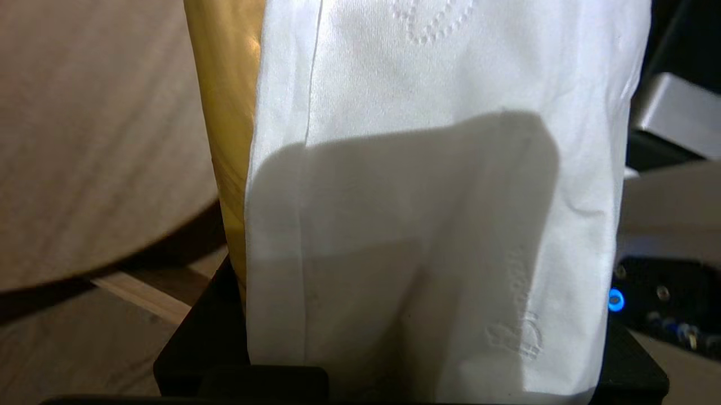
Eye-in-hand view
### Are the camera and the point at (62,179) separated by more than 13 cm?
Yep.

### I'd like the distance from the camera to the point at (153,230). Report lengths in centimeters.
22.8 cm.

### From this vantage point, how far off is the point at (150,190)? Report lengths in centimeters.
22.7 cm.

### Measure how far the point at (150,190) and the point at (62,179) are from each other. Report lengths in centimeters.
5.2 cm.

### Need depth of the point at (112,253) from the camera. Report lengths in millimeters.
225 mm.

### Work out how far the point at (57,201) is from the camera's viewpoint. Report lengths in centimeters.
22.3 cm.

